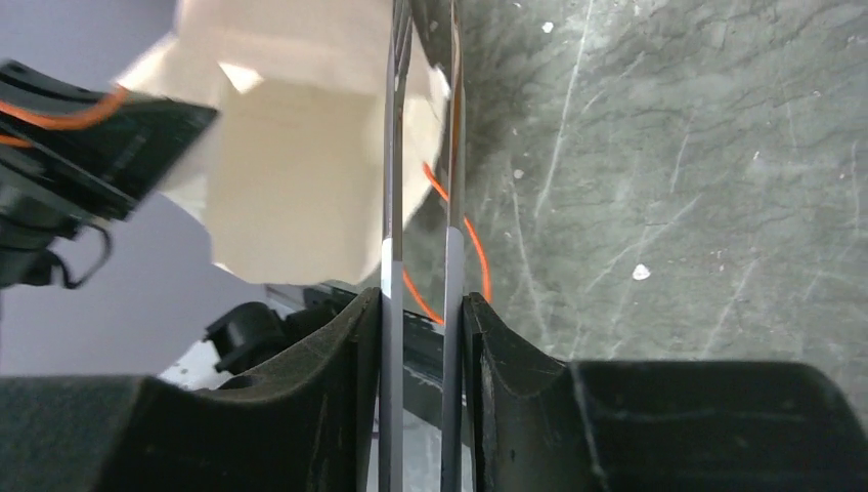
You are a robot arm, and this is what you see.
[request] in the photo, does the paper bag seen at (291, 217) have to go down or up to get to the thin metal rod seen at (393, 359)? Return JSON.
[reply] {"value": "down"}
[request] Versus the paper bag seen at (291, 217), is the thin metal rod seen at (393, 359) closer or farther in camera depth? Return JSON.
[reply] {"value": "closer"}
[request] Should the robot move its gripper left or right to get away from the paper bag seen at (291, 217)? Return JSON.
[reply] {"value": "right"}
